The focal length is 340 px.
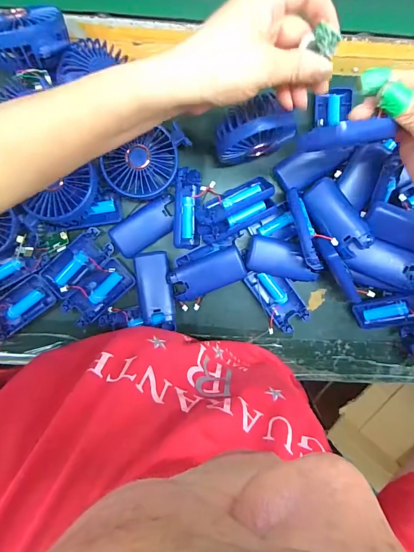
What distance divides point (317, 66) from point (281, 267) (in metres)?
0.217

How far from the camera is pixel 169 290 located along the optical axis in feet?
1.386

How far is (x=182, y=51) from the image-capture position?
0.228m

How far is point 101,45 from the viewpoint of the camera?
35.8cm

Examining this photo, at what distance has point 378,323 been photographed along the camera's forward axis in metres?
0.430

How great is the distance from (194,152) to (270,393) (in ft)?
0.972

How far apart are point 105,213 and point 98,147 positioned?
0.143 metres

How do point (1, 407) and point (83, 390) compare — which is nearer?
point (1, 407)

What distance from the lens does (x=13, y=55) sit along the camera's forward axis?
337 millimetres

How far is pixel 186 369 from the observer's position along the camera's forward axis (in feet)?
1.057

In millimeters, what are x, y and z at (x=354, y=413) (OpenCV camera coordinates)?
(410, 383, 936)

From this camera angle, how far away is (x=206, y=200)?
41.9cm

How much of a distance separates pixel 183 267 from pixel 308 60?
0.243 metres

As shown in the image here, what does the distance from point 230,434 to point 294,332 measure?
0.715 ft

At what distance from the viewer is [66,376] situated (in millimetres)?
254

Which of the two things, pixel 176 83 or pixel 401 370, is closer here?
pixel 176 83

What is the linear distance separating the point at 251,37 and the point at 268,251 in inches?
8.86

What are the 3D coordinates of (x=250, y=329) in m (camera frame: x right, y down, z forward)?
(0.057, 0.070, 0.441)

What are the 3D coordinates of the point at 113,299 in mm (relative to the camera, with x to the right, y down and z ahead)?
(-120, 30, 429)

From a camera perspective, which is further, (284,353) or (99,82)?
(284,353)

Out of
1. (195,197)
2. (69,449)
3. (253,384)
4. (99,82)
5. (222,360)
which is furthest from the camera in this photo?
(195,197)

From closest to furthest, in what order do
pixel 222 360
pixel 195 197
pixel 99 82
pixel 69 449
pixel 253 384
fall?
pixel 69 449, pixel 99 82, pixel 253 384, pixel 222 360, pixel 195 197

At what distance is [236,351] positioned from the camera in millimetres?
398
